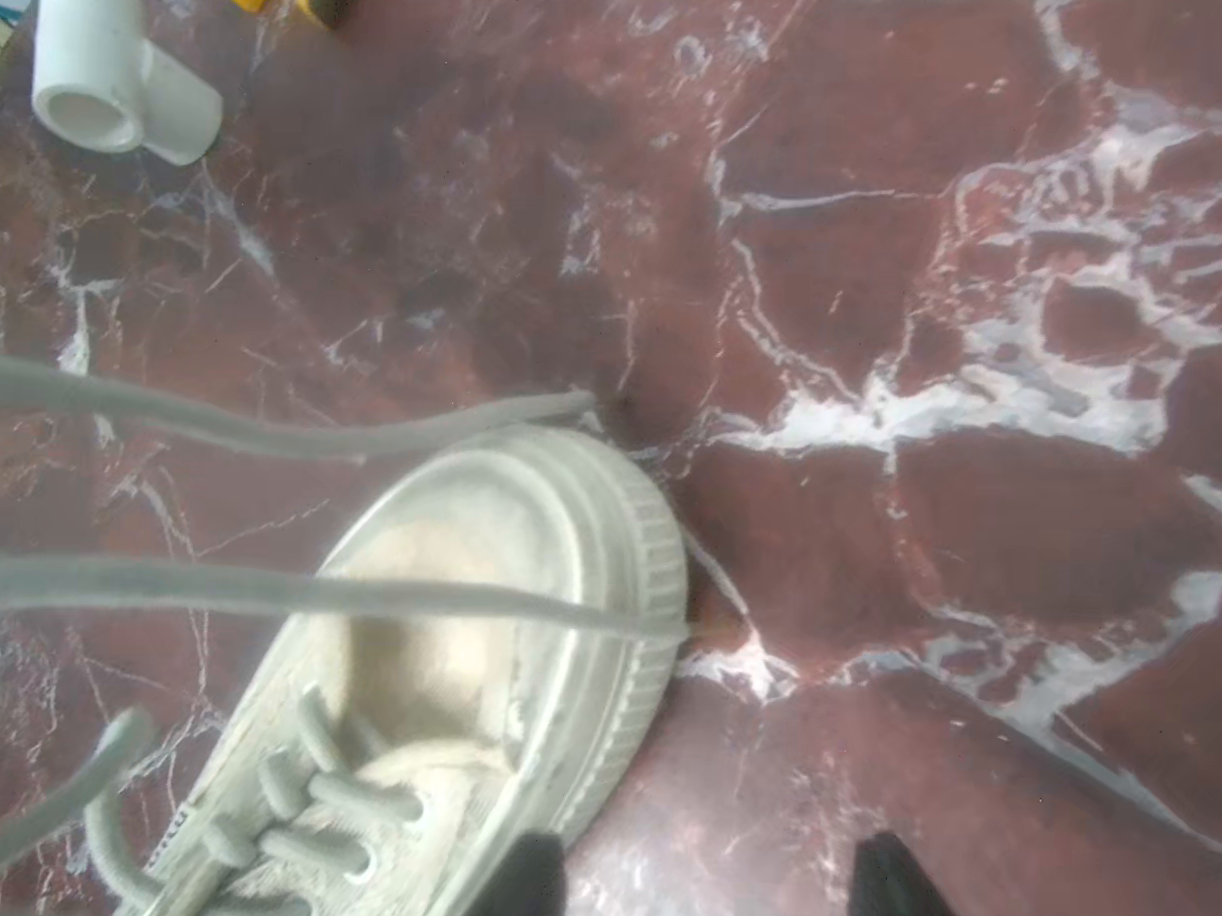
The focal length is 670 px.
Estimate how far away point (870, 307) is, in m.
0.192
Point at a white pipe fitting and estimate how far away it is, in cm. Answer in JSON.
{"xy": [114, 96], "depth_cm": 26.8}
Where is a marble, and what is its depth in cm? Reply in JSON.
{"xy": [1068, 250], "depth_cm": 17.7}
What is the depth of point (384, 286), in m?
0.258
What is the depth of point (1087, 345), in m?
0.171
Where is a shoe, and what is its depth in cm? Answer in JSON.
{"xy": [494, 596], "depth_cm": 15.8}
